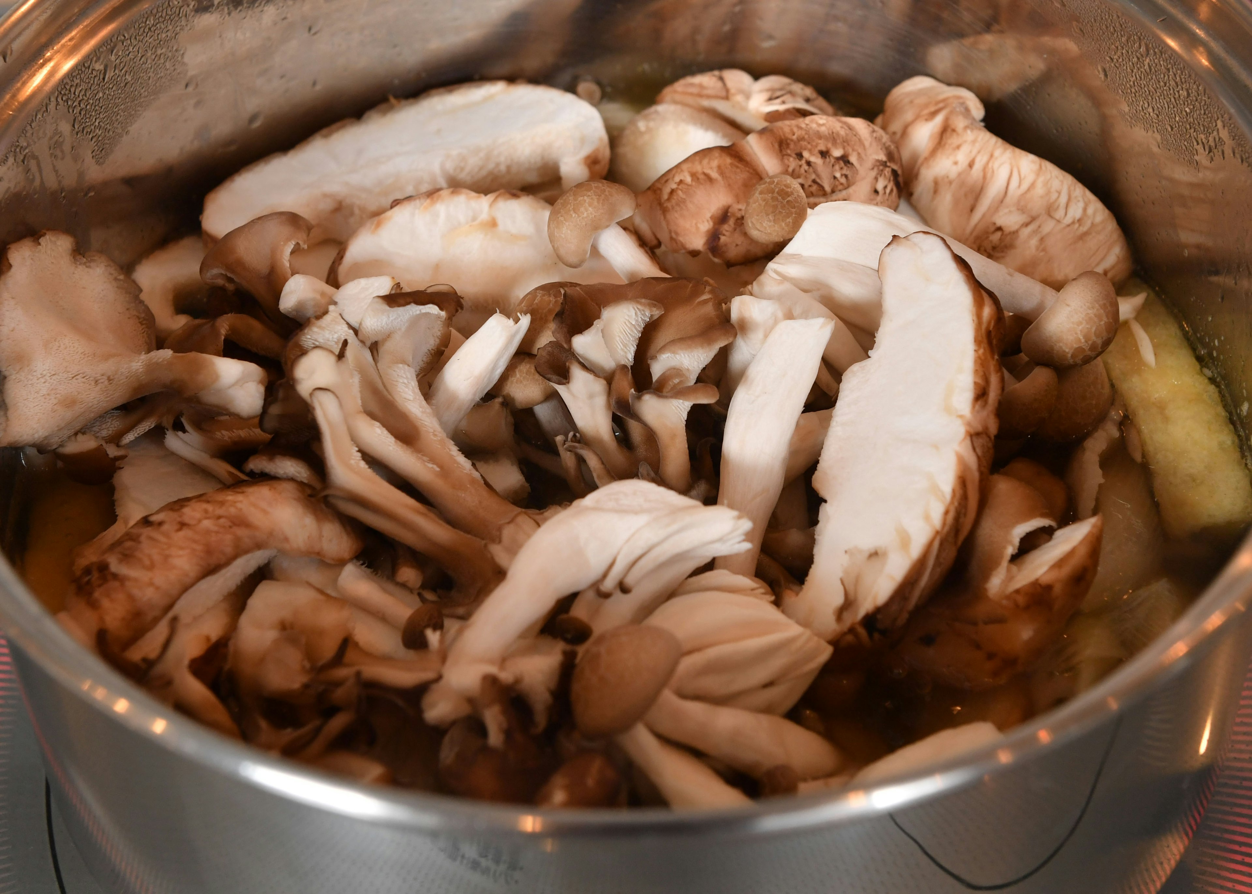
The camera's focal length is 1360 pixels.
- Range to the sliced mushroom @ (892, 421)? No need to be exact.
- 20 cm
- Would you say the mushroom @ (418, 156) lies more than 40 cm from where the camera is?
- no
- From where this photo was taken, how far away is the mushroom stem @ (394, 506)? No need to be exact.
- 20 cm
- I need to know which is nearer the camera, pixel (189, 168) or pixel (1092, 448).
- pixel (1092, 448)
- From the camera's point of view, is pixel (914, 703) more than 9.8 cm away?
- yes
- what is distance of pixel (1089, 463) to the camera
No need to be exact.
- 22 cm
